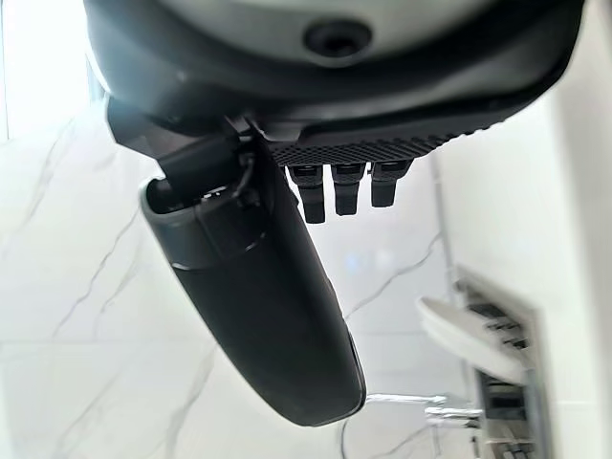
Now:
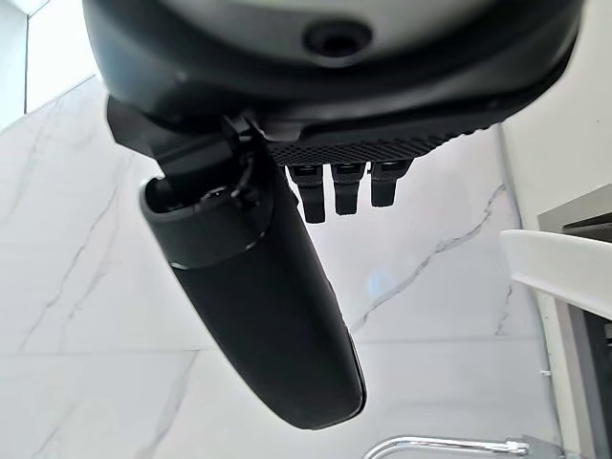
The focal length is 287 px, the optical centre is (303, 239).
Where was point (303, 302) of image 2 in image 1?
on the gripper
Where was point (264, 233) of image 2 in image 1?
on the gripper
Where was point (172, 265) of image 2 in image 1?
on the gripper
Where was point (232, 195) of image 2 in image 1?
on the gripper
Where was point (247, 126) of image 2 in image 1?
on the gripper
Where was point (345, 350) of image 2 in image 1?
on the gripper
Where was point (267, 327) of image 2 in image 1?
on the gripper
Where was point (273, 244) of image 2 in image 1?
on the gripper
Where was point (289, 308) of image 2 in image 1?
on the gripper
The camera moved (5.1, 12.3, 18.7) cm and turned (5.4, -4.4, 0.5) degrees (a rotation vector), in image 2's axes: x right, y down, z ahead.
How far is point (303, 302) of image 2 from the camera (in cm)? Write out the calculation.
Match in image 1: it moves with the camera, so can't triangulate
Depth: about 7.4 cm
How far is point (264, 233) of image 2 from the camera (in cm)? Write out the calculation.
Match in image 1: it moves with the camera, so can't triangulate
Depth: about 6.4 cm
